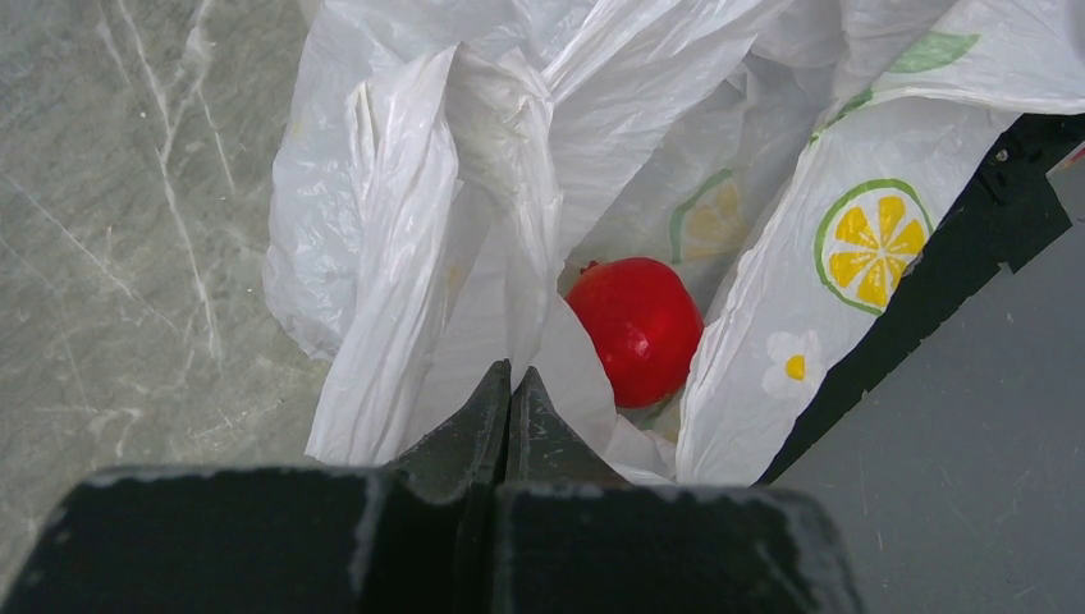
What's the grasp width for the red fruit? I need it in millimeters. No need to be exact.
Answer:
54 mm.
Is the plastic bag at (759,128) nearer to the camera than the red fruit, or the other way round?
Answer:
The red fruit.
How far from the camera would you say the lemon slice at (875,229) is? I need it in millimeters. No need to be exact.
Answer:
255 mm.
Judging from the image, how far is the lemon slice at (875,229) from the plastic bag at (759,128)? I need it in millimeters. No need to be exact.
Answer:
94 mm.
